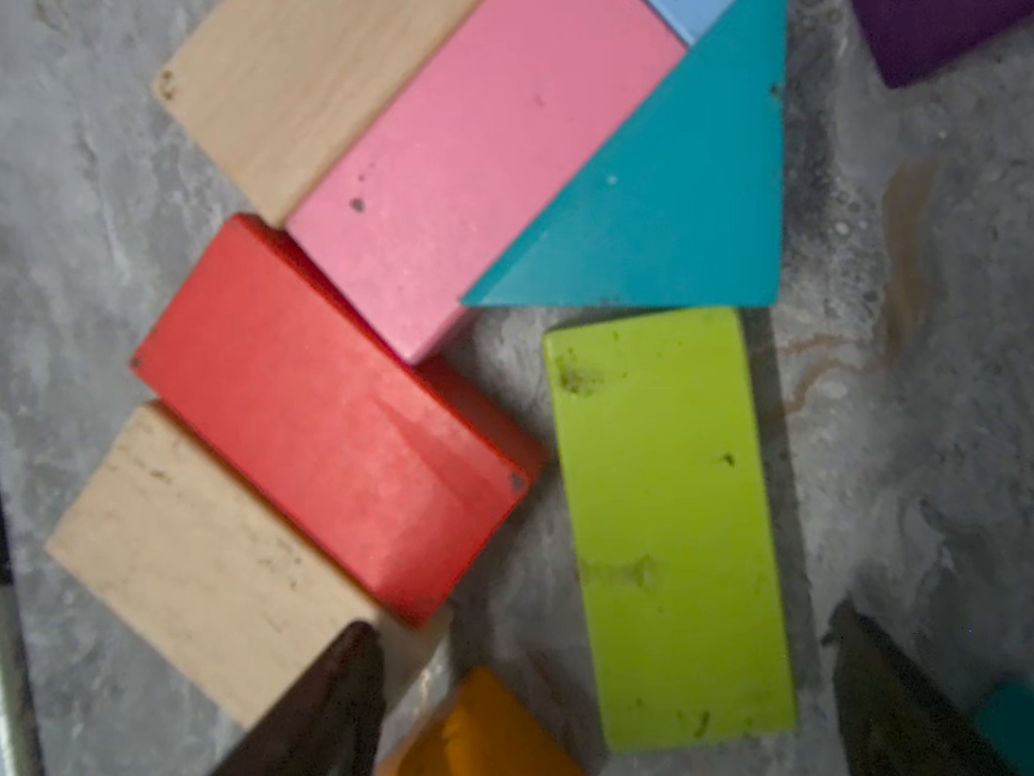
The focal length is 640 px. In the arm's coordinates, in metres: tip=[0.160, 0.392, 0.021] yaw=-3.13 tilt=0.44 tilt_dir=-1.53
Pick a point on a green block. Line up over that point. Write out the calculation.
Green block: at (667, 518)
Going straight down, the gripper lands at: (617, 657)
Error right in the picture: about 0.007 m
Error up in the picture: about 0.020 m
Picture right, in the arm's axes = (cos(yaw), sin(yaw)) = (cos(-3.13), sin(-3.13)) = (-1.000, -0.012)
Picture up, in the arm's axes = (-sin(yaw), cos(yaw)) = (0.012, -1.000)
Move = error right * picture right + error up * picture up = 0.007 * (-1.000, -0.012) + 0.020 * (0.012, -1.000) = (-0.007, -0.020) m
Target = tip + move = (0.160, 0.392) + (-0.007, -0.020) = (0.153, 0.372) m
Distance to move = sqrt((-0.007)^2 + (-0.020)^2) = 0.021 m
Lined up before moving (within 0.02 m)? 0.021 >= 0.02, so no
